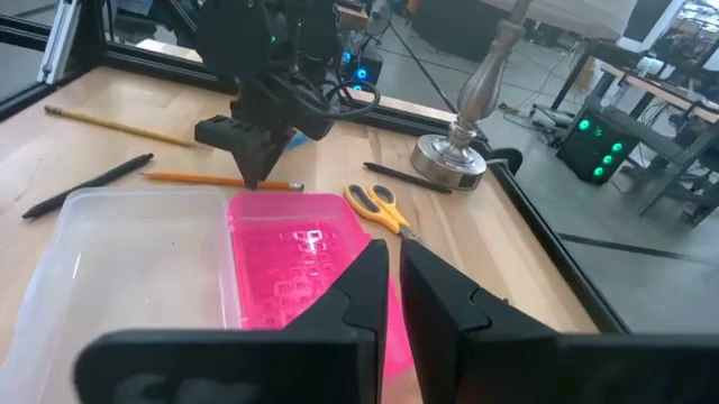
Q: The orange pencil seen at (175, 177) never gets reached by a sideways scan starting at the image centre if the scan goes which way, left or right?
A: right
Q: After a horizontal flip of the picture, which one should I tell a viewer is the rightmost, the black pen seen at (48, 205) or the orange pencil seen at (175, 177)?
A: the black pen
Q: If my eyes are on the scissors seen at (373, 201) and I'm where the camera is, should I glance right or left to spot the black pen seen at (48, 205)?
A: left
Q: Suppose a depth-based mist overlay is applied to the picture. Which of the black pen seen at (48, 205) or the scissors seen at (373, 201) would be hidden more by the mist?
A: the scissors
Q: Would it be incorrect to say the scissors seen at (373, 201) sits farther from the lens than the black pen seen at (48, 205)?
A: no
